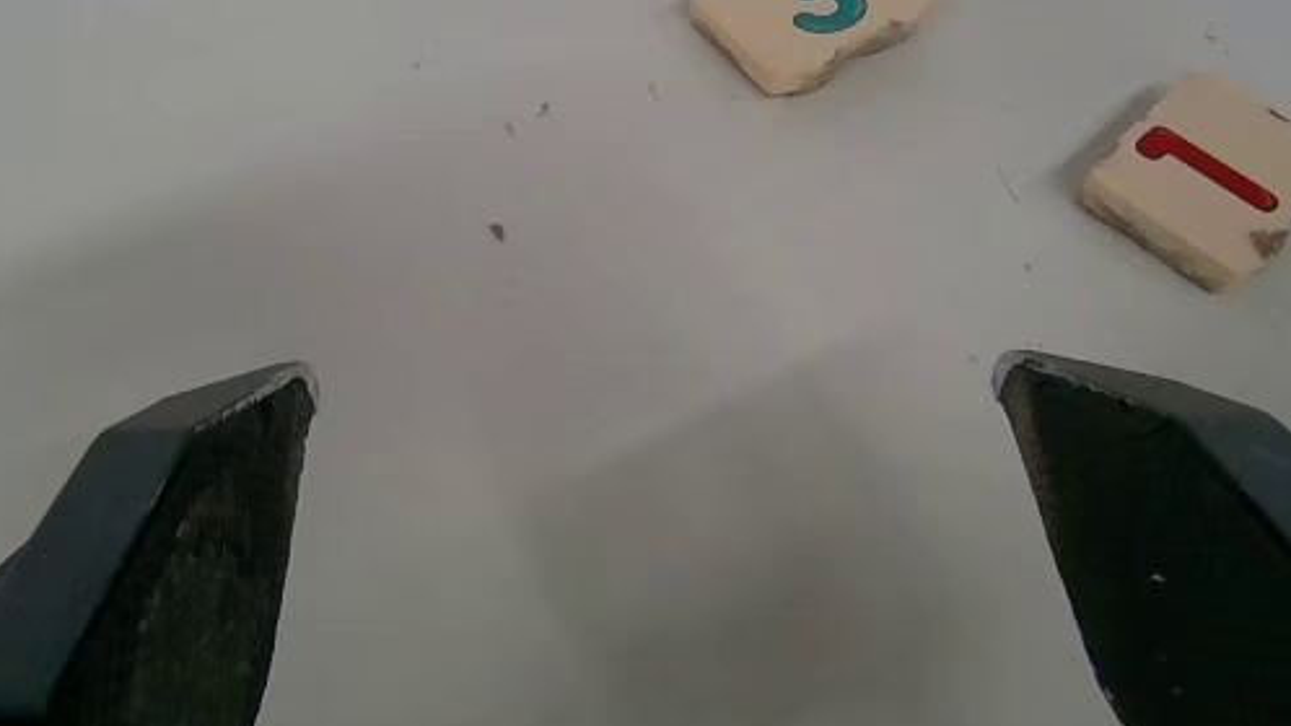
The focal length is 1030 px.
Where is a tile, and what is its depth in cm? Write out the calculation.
Location: (1214, 177)
Edge pixels: (1137, 127), (1289, 230)
Size in pixels = sqrt((1289 - 1137)^2 + (230 - 127)^2) = 184 px
Physical size ≈ 2.6 cm
Depth = focal length * physical size / size in pixels = 1030 * 2.6 / 184 = 14.6 cm
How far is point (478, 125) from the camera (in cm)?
16.1
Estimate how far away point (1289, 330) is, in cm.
14.4
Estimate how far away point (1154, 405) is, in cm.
7.8
